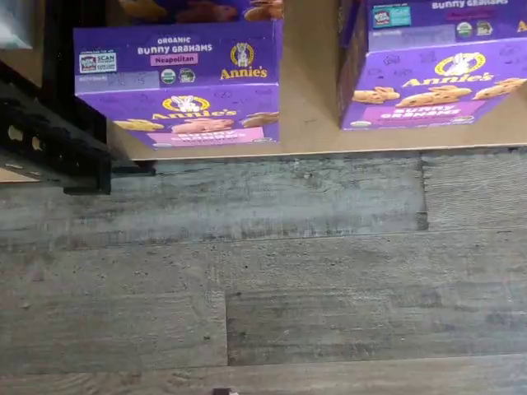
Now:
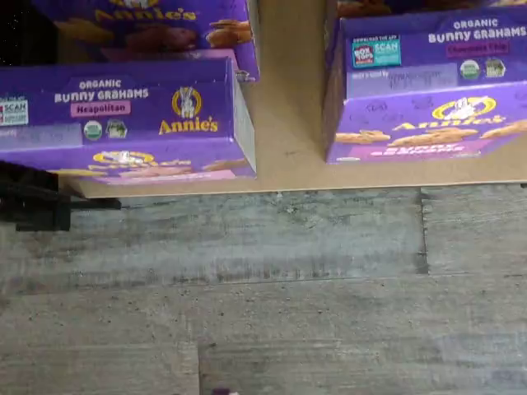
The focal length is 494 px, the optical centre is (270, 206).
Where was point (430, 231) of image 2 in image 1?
[430, 194]
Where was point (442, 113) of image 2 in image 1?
[443, 68]
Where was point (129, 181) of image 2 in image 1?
[175, 139]
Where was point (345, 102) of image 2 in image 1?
[367, 55]
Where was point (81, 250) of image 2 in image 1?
[121, 212]
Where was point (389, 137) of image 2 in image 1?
[398, 96]
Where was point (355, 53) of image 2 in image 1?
[375, 16]
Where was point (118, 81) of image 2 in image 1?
[188, 38]
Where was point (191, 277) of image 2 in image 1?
[218, 235]
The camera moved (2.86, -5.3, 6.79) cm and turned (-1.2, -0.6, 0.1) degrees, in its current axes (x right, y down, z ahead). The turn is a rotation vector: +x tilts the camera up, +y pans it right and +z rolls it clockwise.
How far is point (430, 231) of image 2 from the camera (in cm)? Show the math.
Same point in image 1: (430, 194)
Lens distortion: small
Without the rotation = (430, 194) rotated by (1.2, 0.6, -0.1) degrees = (436, 183)
Shift in y = 183 - 231 = -48 px
Pixels from centre = 183 - 206 = -23 px
Depth = (focal length * move down - pixels from centre * move ahead) / shift = (494 * (-5.3) - (-23) * 6.79) / (-48) = (-2618.2 - (-156.17)) / (-48) = -2462.03 / (-48) = 51.3 cm
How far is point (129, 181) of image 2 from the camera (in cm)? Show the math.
Same point in image 1: (175, 139)
Lens distortion: small
Without the rotation = (175, 139) rotated by (1.2, 0.6, -0.1) degrees = (180, 129)
Shift in y = 129 - 181 = -52 px
Pixels from centre = 129 - 206 = -77 px
Depth = (focal length * move down - pixels from centre * move ahead) / shift = (494 * (-5.3) - (-77) * 6.79) / (-52) = (-2618.2 - (-522.83)) / (-52) = -2095.37 / (-52) = 40.3 cm
